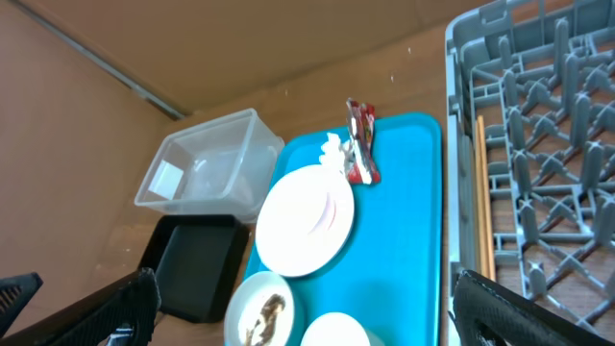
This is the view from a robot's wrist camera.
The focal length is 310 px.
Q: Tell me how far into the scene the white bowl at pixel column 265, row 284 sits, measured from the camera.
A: About 465 mm
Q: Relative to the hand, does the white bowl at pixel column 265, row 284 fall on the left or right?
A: Left
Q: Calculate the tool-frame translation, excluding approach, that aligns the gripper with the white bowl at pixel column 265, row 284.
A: Left: 60 mm, down: 274 mm
